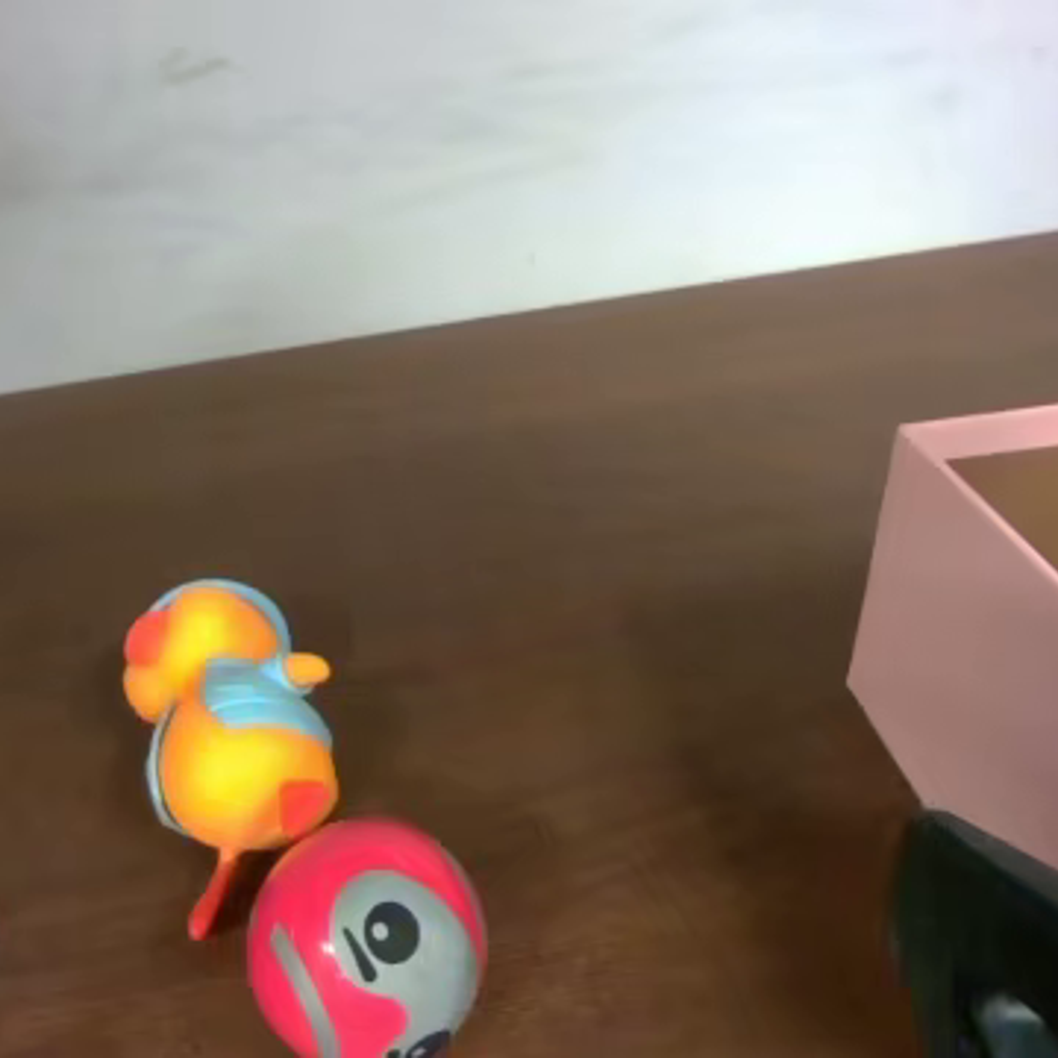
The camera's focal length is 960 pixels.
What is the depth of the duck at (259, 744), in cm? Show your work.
True size ~ 5.4 cm
Edge pixels: (146, 772), (326, 728)
Size in pixels = sqrt((326 - 146)**2 + (772 - 728)**2) = 185 px
Depth = focal length * true size / size in pixels = 960 * 5.4 / 185 = 28.0 cm
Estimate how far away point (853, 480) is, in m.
0.43
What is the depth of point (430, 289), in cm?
61.9
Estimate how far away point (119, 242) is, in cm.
57.4
